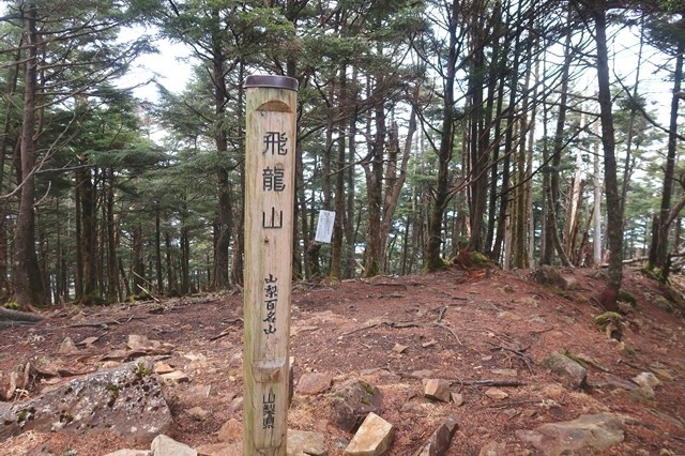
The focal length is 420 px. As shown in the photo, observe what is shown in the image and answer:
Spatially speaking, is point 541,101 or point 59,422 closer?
point 59,422

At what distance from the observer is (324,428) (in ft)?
11.2

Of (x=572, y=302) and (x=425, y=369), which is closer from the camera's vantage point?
(x=425, y=369)

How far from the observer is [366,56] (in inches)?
361

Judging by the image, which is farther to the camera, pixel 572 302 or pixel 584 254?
pixel 584 254

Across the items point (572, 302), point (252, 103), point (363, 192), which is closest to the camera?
point (252, 103)

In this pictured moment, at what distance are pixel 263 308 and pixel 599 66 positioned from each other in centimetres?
786

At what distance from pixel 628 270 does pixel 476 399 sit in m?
13.2

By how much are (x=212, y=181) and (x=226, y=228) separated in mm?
1677

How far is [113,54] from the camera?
11141 mm

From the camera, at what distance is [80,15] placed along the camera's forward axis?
31.1 feet

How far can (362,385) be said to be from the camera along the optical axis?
149 inches

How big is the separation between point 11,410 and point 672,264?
19918 mm

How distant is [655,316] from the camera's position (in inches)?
352

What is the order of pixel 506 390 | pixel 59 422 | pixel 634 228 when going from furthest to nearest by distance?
1. pixel 634 228
2. pixel 506 390
3. pixel 59 422

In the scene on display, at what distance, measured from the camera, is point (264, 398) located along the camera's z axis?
2.40 metres

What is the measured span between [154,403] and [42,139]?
1405cm

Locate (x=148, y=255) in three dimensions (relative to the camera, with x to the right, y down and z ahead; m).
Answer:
(-12.24, 1.72, 26.17)

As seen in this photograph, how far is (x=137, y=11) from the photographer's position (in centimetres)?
823

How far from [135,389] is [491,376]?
337 centimetres

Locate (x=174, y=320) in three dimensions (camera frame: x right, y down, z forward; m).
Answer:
(-2.82, 1.56, 6.98)

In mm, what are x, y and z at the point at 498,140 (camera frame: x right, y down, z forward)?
(3700, -2073, 9867)

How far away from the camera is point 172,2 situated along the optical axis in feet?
29.8
